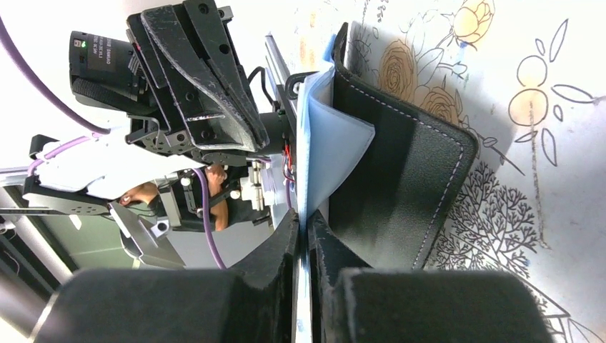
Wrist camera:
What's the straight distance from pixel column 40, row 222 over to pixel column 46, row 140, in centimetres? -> 308.1 centimetres
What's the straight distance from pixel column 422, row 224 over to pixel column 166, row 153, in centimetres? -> 36.2 centimetres
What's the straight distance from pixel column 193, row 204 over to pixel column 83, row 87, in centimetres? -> 71.8 centimetres
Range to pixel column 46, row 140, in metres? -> 0.443 metres
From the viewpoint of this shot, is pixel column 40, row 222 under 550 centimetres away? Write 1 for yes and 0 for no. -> 1
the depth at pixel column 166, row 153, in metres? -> 0.400 metres
